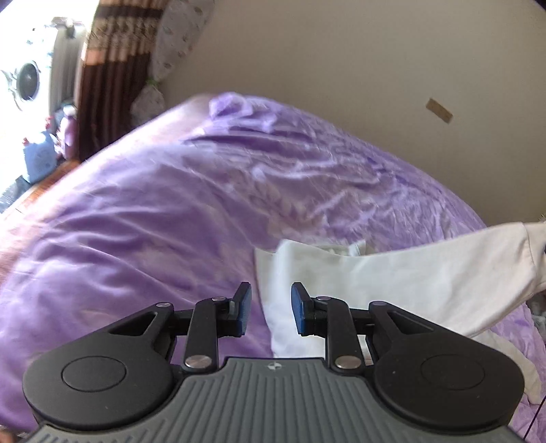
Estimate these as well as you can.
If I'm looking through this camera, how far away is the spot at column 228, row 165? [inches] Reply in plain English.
From the lens, the spot at column 228, row 165 is about 17.2 in away.
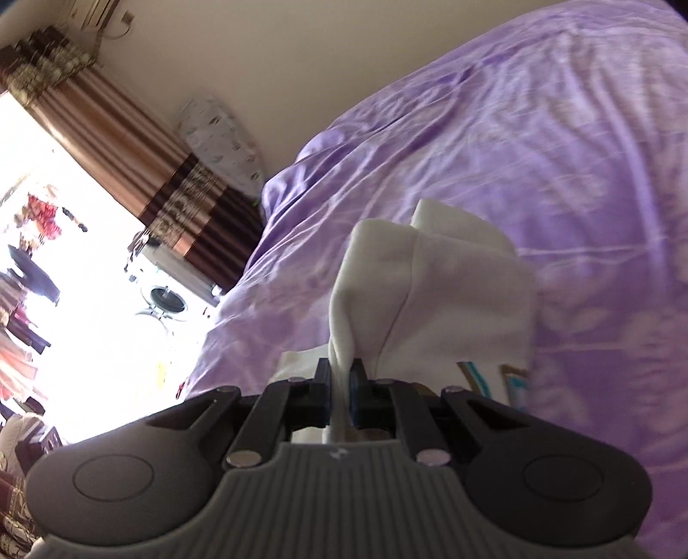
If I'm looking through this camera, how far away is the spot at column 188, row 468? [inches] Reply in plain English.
From the lens, the spot at column 188, row 468 is about 2.0 in away.
